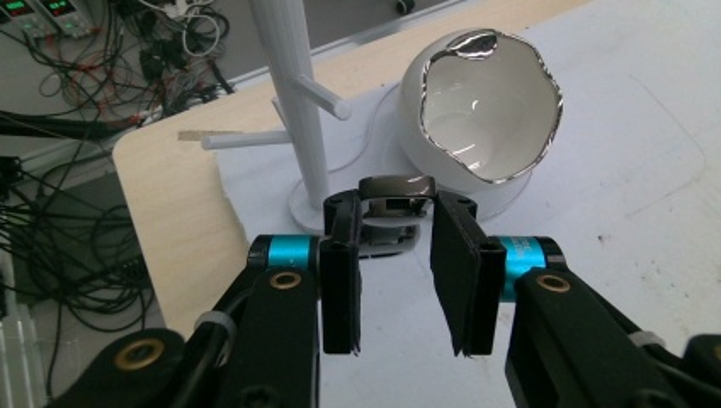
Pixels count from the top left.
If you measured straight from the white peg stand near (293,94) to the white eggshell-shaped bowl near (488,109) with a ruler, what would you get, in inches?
9.1 in
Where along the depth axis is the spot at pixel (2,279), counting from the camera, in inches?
33.9 in
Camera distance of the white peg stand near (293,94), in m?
0.178 m
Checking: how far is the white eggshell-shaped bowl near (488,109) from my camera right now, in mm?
347 mm
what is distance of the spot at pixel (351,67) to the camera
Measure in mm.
434 mm
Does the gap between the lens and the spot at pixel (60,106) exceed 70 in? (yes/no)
No
